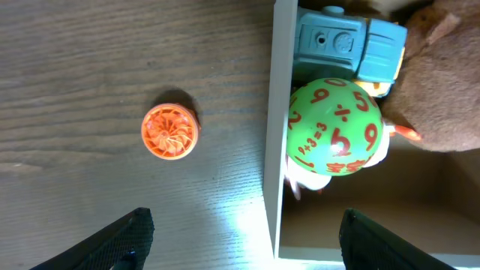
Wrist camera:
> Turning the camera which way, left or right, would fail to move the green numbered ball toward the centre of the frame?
Left
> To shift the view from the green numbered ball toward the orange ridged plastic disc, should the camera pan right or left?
Left
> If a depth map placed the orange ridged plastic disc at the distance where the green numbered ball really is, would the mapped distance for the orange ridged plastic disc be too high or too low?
Too low
